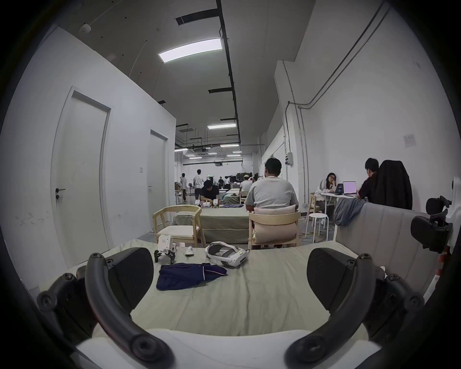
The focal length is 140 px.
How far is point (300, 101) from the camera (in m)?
3.362
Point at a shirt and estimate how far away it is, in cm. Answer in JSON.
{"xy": [271, 192], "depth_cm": 130.7}
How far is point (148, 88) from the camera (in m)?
4.287
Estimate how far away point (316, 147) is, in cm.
331.5
